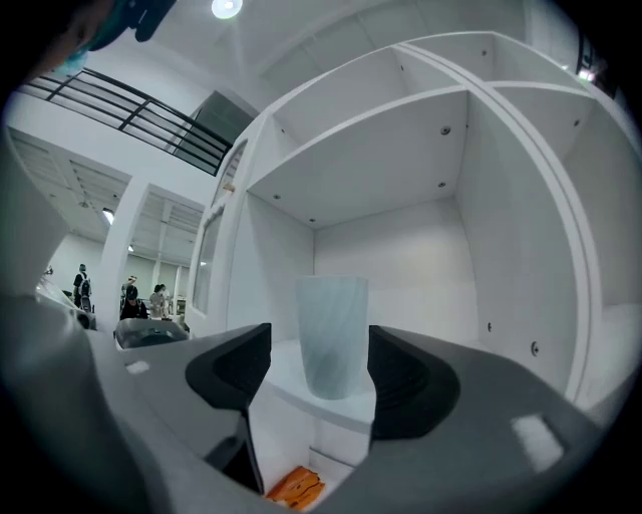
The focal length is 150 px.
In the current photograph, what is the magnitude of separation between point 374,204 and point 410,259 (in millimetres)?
145

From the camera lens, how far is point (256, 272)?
0.278 metres

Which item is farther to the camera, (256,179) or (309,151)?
(256,179)

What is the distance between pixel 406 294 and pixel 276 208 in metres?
0.347

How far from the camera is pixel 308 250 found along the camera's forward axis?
1.389ft

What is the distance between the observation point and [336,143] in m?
0.181

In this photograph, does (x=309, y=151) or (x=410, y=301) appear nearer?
(x=309, y=151)

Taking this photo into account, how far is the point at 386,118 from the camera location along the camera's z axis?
0.456ft

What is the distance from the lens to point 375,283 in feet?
1.067

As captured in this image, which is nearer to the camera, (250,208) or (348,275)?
(250,208)

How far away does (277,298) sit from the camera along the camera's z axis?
31.0 cm

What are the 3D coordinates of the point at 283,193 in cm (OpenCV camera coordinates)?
(-7.6, -12.4, 29.0)

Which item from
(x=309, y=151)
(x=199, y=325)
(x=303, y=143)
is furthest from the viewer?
(x=303, y=143)

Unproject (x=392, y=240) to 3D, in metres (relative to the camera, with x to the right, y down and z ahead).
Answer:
(0.163, -0.032, 0.324)

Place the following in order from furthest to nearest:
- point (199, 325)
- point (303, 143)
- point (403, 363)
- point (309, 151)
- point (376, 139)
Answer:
1. point (303, 143)
2. point (199, 325)
3. point (309, 151)
4. point (376, 139)
5. point (403, 363)

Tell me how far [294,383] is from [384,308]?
235 mm

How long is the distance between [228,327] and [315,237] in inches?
12.79

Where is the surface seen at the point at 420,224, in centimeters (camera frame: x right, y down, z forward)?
(22.0, -6.6, 29.4)

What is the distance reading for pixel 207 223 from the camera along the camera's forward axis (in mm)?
374

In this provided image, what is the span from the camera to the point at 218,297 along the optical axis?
221mm

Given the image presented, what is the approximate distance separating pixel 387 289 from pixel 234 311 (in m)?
0.303

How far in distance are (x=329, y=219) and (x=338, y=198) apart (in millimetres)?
92

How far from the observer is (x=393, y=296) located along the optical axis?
0.975 feet
